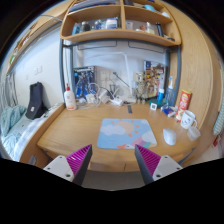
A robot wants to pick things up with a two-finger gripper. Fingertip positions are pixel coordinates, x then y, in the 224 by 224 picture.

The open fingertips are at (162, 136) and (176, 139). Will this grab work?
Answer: Yes

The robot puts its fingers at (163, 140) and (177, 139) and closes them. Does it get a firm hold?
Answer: Yes

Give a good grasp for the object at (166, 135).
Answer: [[161, 137], [176, 138]]

